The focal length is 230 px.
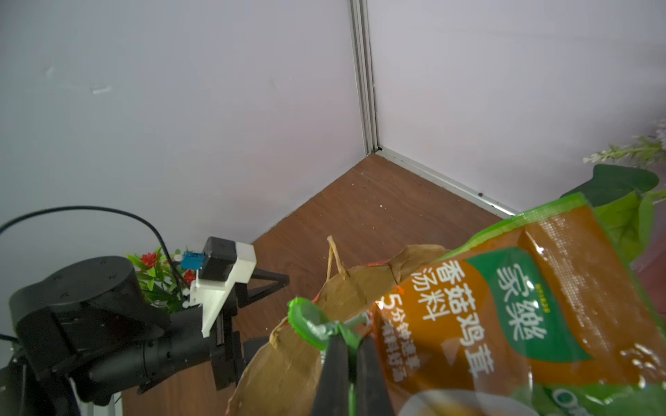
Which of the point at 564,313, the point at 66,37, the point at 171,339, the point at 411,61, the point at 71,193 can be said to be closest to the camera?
the point at 564,313

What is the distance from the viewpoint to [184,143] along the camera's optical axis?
1.537 ft

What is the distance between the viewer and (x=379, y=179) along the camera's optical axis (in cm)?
69.8

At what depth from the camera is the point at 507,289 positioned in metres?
0.093

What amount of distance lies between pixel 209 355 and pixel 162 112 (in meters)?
0.402

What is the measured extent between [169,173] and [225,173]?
0.107 metres

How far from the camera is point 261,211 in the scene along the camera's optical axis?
0.656 metres

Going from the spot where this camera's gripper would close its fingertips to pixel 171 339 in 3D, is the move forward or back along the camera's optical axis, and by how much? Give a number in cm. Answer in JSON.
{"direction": "forward", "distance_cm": 14.8}

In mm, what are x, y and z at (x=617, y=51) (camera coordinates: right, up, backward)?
(356, 190, -298)

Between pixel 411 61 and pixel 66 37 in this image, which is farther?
pixel 411 61

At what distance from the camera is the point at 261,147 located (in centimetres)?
57.2

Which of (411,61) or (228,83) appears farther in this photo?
(411,61)

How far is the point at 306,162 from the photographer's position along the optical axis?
677mm

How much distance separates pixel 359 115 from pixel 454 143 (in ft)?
0.960

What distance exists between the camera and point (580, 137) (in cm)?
37.4

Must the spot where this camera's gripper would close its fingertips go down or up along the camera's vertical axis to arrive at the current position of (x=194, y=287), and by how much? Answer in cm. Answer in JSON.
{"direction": "down", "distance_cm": 2.5}

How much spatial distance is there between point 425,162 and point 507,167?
0.208 m

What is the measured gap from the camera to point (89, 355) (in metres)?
0.206

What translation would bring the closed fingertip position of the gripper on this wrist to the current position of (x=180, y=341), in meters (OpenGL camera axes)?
(-0.169, -0.079, -0.148)

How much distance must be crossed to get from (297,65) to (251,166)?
0.246m

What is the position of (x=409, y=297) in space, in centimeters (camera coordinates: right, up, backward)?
(2.8, -3.4, -9.5)

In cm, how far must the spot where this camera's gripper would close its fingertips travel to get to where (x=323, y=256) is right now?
46.6

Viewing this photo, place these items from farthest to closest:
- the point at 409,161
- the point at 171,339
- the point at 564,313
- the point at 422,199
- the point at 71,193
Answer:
the point at 409,161 → the point at 422,199 → the point at 71,193 → the point at 171,339 → the point at 564,313

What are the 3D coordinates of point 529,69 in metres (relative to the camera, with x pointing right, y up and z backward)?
(0.302, 0.211, -0.376)

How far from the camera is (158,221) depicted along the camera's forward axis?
508 millimetres

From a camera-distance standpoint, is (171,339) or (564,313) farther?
(171,339)

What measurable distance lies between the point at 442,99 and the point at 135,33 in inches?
22.40
